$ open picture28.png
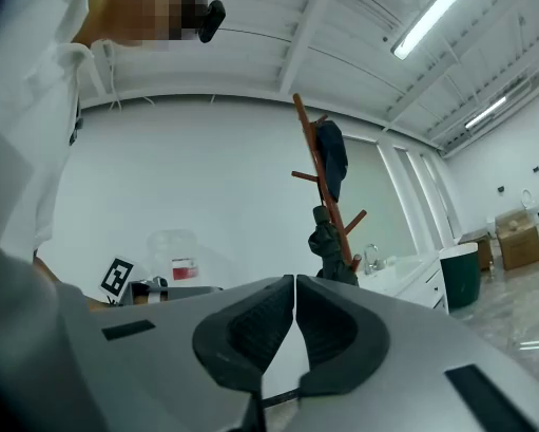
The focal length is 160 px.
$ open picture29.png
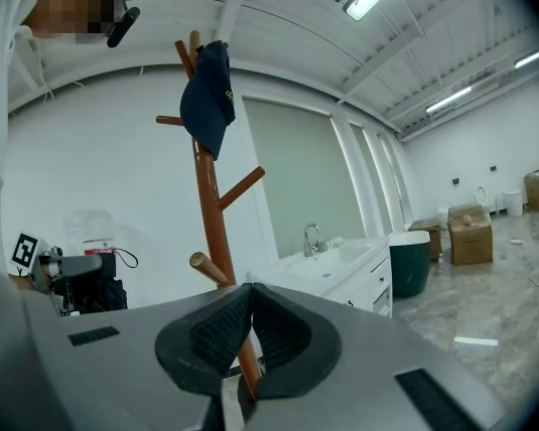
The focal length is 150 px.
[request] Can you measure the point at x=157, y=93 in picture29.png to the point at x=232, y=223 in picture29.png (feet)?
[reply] 4.3
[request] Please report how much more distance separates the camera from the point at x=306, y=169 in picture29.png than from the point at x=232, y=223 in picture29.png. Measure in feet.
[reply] 2.0
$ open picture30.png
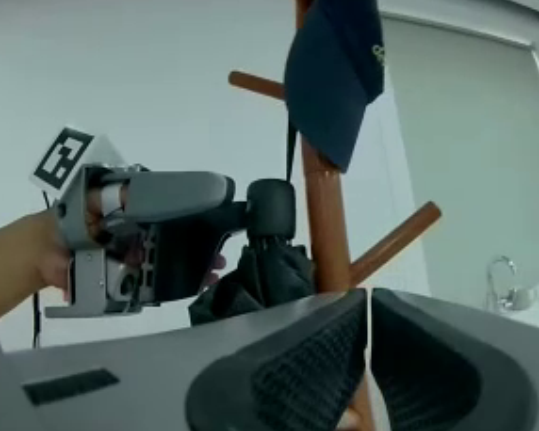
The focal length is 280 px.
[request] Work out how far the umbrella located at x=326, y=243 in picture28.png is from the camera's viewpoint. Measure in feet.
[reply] 1.2
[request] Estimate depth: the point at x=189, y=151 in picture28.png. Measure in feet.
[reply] 4.0
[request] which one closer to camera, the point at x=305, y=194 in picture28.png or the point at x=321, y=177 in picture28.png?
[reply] point at x=321, y=177 in picture28.png
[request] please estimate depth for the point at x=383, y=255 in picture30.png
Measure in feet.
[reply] 0.7
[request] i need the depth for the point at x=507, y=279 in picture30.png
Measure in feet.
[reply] 3.2
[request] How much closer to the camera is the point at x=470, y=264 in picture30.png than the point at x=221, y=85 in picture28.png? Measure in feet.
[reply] 0.6
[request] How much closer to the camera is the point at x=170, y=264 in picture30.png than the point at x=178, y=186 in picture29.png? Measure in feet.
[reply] 2.2
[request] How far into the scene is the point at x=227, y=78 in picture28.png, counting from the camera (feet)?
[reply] 4.3
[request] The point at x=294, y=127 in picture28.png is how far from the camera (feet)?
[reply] 5.2
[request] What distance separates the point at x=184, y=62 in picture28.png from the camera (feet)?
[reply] 3.6
